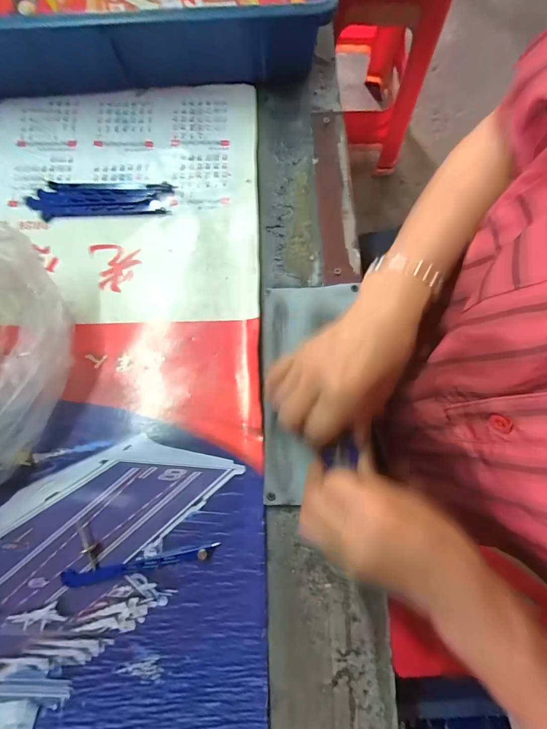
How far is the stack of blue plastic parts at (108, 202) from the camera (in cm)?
34.7
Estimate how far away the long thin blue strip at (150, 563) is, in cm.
27.9
